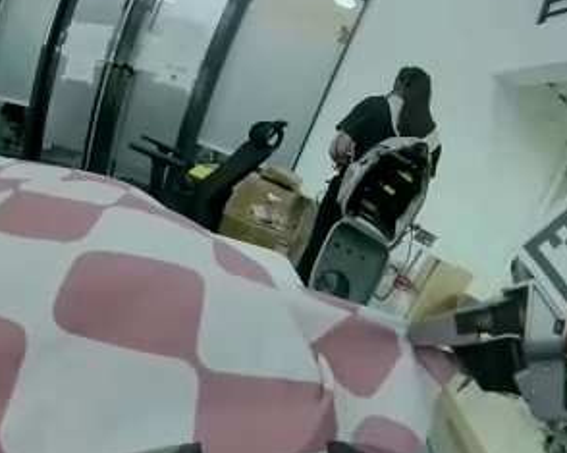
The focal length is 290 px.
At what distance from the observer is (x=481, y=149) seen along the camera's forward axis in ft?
7.830

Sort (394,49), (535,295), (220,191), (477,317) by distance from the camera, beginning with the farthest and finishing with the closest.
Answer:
(394,49) → (220,191) → (477,317) → (535,295)

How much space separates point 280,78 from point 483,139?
5.999 ft

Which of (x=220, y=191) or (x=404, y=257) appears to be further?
(x=404, y=257)

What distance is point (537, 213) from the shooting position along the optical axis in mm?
2544

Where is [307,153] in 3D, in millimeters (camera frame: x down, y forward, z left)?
(-636, 2573, -207)

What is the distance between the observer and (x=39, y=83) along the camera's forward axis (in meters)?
2.291

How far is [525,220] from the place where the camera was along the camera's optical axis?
2.564 meters

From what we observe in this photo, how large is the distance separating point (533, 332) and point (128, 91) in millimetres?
3112

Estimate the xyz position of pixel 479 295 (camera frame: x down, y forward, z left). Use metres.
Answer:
(0.644, 2.745, -2.104)

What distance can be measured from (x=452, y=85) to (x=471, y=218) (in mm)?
1184

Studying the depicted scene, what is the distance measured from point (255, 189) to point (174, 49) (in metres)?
1.550

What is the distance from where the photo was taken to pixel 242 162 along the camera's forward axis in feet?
5.159

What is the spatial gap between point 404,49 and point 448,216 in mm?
1465

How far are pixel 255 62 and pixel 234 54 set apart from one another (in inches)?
7.68

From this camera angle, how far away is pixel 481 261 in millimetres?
2652

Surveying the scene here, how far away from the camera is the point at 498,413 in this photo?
2239 mm

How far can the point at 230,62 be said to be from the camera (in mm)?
2501

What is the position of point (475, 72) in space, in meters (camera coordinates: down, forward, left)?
(-1.382, 2.222, -1.597)

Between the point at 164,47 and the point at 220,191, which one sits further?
the point at 164,47

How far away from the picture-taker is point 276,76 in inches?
100.47

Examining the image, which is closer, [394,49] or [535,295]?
[535,295]

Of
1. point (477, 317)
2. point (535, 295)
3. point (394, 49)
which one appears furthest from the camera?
point (394, 49)
